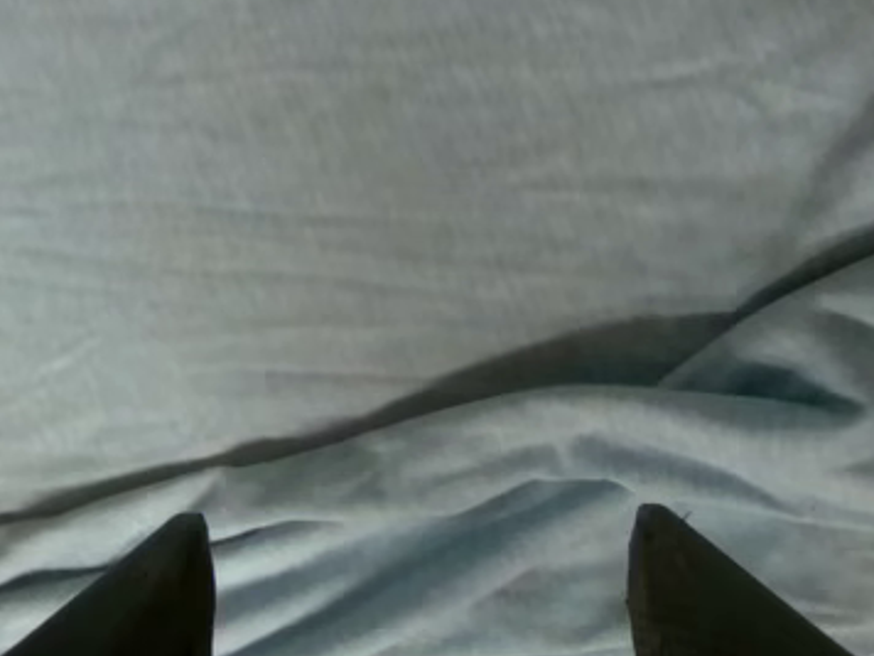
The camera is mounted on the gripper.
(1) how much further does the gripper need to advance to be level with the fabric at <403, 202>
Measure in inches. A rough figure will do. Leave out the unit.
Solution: 5
